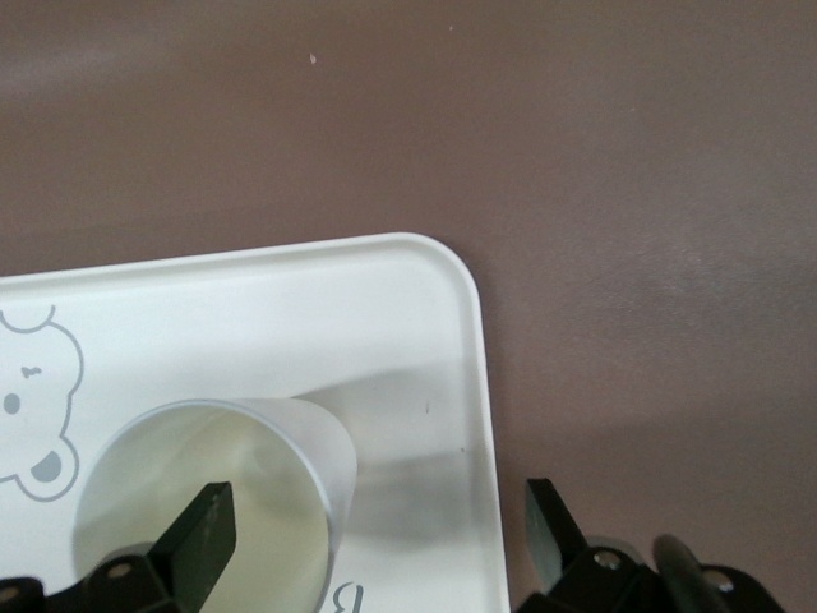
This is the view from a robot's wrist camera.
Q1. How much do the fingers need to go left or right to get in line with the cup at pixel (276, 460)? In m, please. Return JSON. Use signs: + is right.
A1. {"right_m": -0.048}

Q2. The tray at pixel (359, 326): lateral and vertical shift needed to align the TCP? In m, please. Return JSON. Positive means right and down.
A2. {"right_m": -0.012, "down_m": -0.045}

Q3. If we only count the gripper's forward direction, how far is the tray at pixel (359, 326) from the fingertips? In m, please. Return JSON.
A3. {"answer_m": 0.059}

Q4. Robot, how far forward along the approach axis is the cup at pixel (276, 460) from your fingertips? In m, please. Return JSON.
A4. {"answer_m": 0.053}

